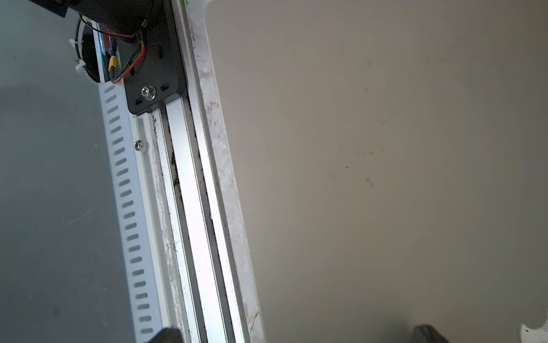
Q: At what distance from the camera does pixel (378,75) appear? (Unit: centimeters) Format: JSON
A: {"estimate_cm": 11.5}
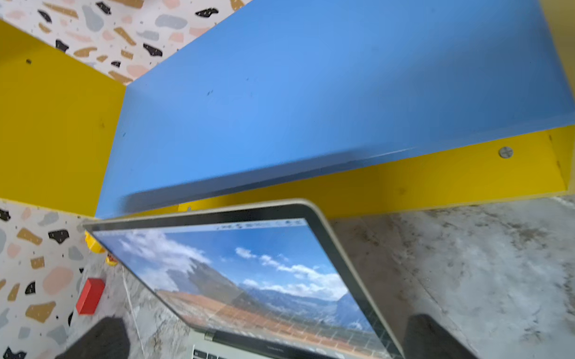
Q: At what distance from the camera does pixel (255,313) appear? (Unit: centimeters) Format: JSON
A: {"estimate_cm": 30.8}
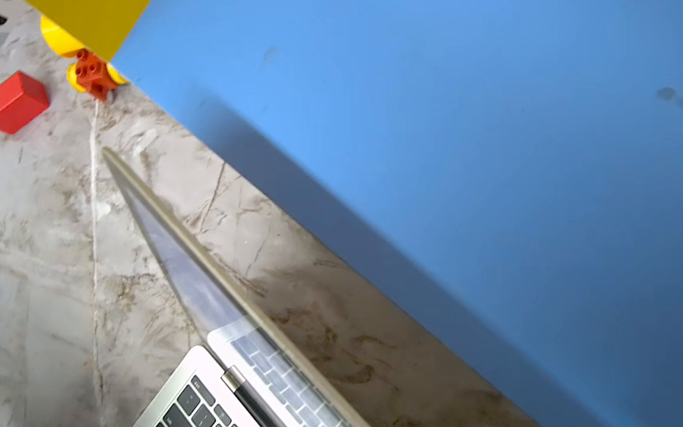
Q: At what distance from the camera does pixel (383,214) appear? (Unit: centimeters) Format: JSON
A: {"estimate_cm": 15.5}
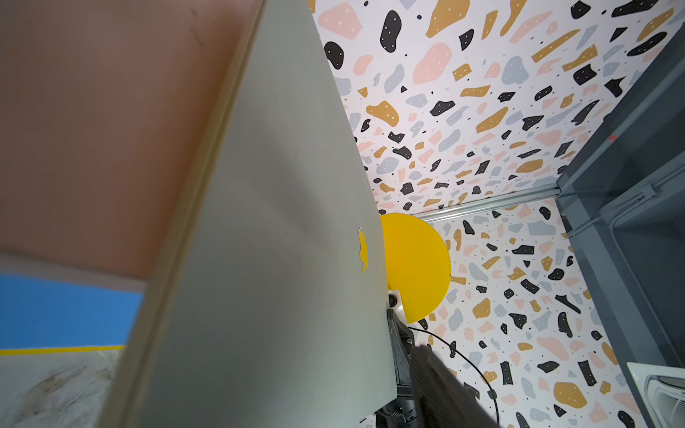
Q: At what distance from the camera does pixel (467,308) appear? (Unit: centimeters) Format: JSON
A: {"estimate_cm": 69.3}
